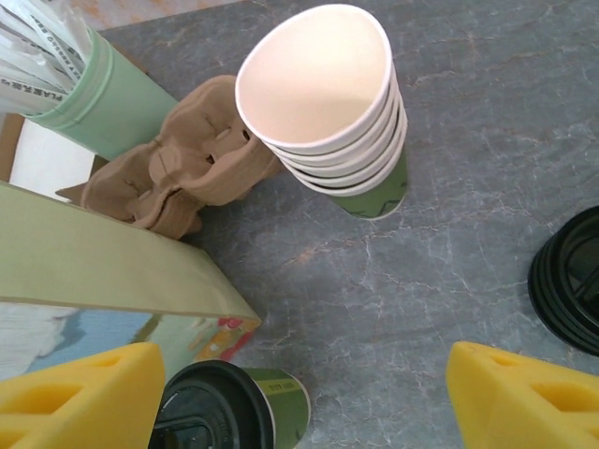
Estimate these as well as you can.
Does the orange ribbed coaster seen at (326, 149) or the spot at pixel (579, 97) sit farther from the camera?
no orange ribbed coaster in view

